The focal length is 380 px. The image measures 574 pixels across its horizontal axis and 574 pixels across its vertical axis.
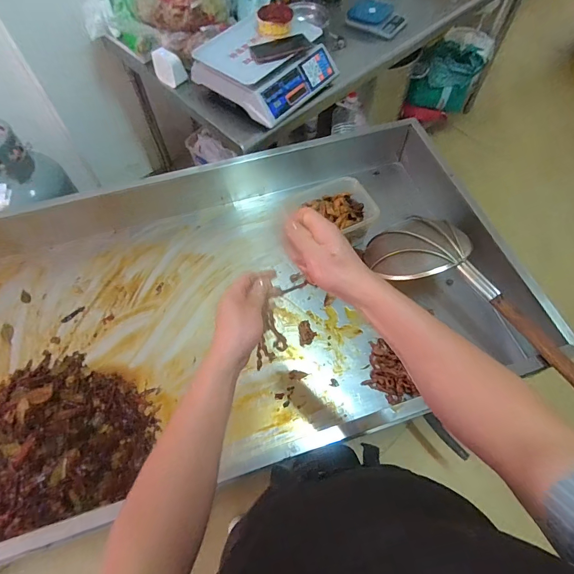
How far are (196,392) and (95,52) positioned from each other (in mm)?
1319

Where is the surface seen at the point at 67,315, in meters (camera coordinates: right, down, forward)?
(-0.544, 0.071, 0.937)

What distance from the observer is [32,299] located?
0.941m

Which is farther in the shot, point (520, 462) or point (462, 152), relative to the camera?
point (462, 152)

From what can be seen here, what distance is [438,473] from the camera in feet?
3.199

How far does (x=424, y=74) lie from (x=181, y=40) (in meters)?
1.126

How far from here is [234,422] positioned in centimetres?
83.7

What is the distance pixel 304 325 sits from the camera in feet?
2.995

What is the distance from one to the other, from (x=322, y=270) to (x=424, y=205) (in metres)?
0.782

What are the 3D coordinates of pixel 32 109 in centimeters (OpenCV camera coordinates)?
(-79.1, -55.2, 118.3)

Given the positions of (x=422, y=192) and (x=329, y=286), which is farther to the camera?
(x=422, y=192)

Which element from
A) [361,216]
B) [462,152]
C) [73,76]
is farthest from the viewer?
[462,152]

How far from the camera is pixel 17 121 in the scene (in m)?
1.187

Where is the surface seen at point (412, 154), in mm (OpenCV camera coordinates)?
(368, -387, 1093)

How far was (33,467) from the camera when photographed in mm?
688

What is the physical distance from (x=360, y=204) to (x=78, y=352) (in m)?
0.801

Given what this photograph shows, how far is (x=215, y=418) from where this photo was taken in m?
0.409

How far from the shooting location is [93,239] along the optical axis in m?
1.011

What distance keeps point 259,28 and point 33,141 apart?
81.1cm

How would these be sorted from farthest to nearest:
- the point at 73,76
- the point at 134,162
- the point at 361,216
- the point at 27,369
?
the point at 134,162, the point at 73,76, the point at 361,216, the point at 27,369

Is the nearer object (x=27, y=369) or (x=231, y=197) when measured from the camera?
(x=27, y=369)

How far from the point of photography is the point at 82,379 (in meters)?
0.854

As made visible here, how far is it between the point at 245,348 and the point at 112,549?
0.728 ft
